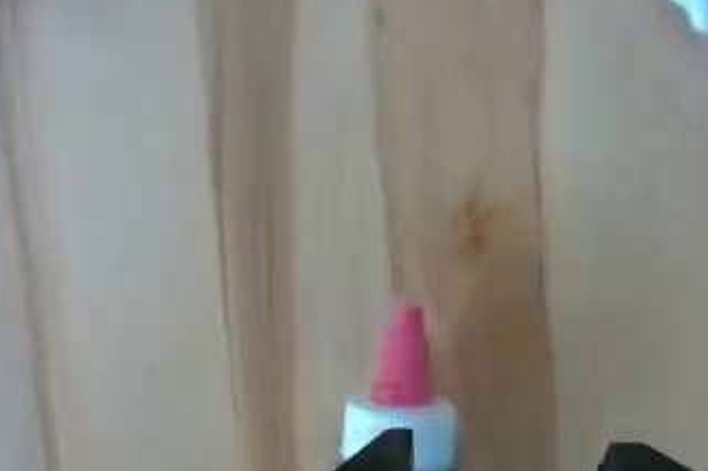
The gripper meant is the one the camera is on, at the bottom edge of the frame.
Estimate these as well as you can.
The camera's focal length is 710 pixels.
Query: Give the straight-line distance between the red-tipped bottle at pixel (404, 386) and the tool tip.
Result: 0.080 m
